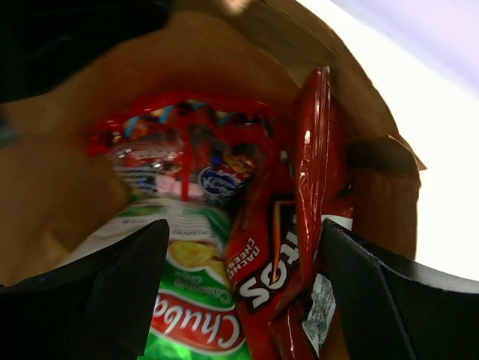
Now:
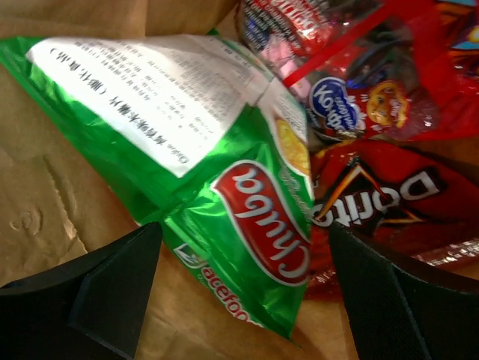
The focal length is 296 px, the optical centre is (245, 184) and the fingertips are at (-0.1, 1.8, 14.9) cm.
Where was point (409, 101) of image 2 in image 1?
[241, 154]
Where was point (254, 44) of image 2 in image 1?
[148, 192]
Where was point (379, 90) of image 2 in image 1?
[227, 157]
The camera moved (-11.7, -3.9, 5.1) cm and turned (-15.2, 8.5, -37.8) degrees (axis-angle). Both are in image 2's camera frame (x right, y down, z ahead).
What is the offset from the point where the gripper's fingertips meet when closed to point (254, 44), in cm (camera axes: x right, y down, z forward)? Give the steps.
In image 1: (148, 192)
Lens distortion: small
Corrected for the turn = (148, 192) rotated by (15.2, -8.5, 37.8) degrees = (137, 31)
Shift in x = 137 - 254 = -117 px
Pixels from centre = 137 - 245 = -108 px
Depth = (focal length * move right - pixels from centre * move ahead) / shift = (296 * (-11.7) - (-108) * 5.1) / (-117) = (-3463.2 - (-550.8)) / (-117) = -2912.4 / (-117) = 24.9 cm
Right of the camera = (x - centre x) * depth / focal length = (254 - 245) * 24.9 / 296 = 0.8 cm
Down from the camera = (y - centre y) * depth / focal length = (44 - 184) * 24.9 / 296 = -11.8 cm
From the fingertips = (right, down, depth) - fingertips = (0.8, -11.8, 24.9) - (-0.1, 1.8, 14.9) = (0.9, -13.6, 10.0) cm
Between the fingers? no
